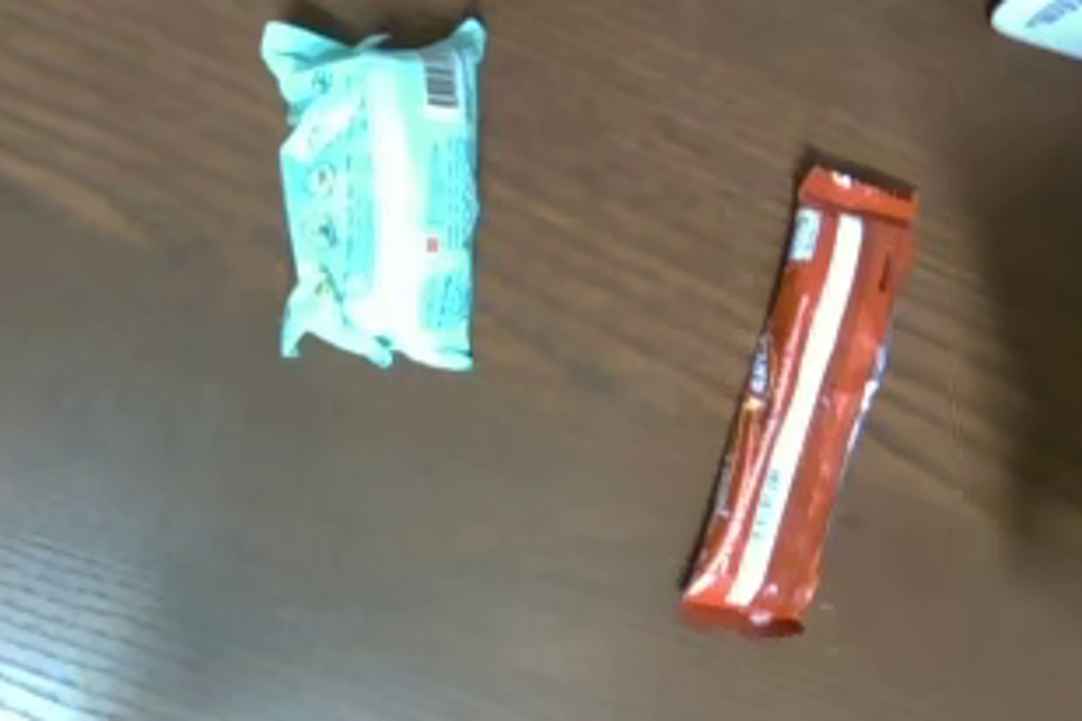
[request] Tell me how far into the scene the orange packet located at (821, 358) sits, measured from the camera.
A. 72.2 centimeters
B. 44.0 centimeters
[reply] B.
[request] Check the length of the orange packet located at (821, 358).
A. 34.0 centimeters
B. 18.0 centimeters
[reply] B.
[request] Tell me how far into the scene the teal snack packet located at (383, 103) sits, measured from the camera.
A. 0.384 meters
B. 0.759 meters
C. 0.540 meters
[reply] A.
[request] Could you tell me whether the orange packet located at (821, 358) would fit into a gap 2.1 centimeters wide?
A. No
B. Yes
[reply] A.
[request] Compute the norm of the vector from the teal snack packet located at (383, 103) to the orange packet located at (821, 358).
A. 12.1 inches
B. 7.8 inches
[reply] B.
